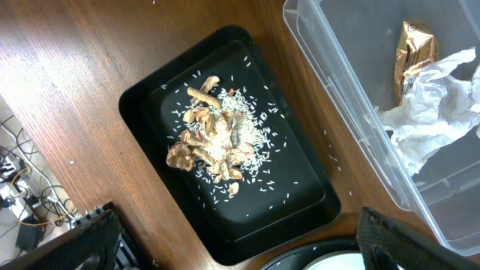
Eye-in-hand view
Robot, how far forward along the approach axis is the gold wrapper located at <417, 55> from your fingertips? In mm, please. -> around 211mm
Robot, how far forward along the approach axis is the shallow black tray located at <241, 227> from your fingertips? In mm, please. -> around 195mm
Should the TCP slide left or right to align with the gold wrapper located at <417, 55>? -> right
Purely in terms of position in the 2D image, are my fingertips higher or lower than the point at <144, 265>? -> higher
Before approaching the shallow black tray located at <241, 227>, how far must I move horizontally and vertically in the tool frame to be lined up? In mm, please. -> 1mm right; 212mm down
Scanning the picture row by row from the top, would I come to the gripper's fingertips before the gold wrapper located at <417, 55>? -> no
